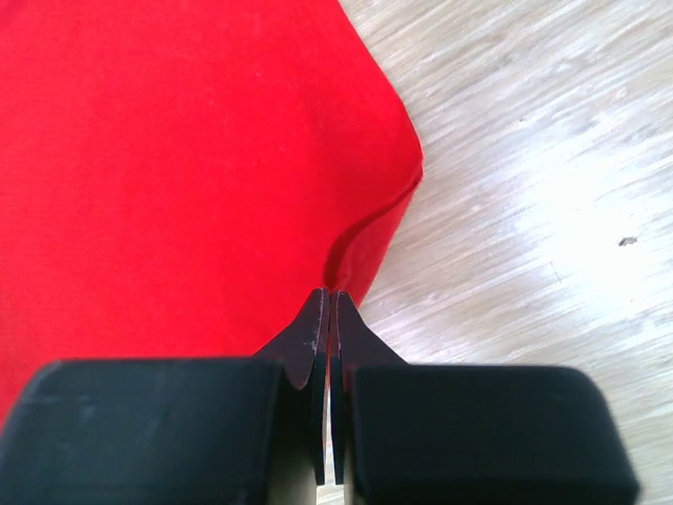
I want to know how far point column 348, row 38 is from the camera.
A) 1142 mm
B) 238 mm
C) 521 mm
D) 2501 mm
B)
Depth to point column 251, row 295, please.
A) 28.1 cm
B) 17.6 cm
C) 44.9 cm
A)
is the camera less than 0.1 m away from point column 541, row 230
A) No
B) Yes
A)
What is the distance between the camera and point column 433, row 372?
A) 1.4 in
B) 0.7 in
A)
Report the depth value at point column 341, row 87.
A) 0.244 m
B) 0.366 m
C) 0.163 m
A)
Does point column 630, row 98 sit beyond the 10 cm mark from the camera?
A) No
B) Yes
B)
